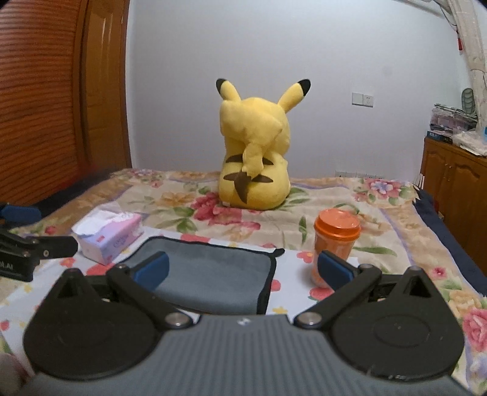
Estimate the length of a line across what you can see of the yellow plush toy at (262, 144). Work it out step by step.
Real span ≈ 36.2 cm
Opposite edges: (262, 210), (263, 99)
Apparent span = √((263 - 262)² + (210 - 99)²) = 111 px
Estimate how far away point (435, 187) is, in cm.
122.6
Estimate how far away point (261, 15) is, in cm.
128.0
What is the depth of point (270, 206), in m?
0.732
